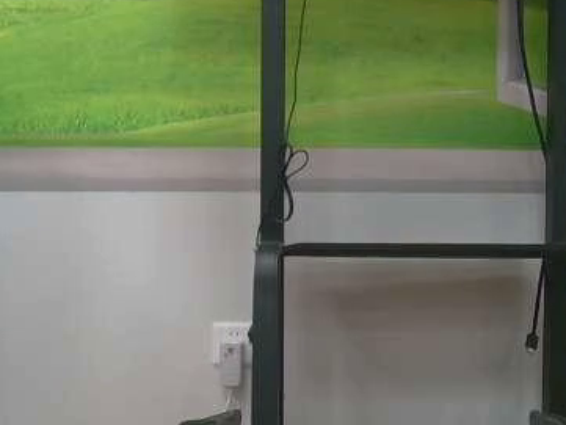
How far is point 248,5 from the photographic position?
1.244 meters

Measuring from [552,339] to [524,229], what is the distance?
0.235 meters

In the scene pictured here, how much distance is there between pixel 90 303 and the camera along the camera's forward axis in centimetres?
123.9

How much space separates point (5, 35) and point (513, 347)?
115.9 cm

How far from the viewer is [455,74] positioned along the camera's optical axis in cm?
120.1

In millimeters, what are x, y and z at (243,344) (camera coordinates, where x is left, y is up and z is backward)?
(74, -257, -1189)

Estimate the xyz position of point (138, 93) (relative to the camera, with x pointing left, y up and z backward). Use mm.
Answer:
(273, 226, -1253)

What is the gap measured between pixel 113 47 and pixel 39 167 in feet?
0.888

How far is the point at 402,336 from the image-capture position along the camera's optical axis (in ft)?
3.866

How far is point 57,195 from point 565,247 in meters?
0.941

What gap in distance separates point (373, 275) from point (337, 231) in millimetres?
112

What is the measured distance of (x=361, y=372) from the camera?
1.181 meters

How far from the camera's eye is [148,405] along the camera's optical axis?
3.992 feet

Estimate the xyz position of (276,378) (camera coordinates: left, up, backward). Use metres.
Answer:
(0.009, -0.252, -0.917)

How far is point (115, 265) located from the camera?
1.239 meters

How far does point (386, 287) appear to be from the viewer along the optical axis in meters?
1.186

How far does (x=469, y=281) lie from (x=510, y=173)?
0.228 meters

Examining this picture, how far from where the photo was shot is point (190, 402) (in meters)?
1.209
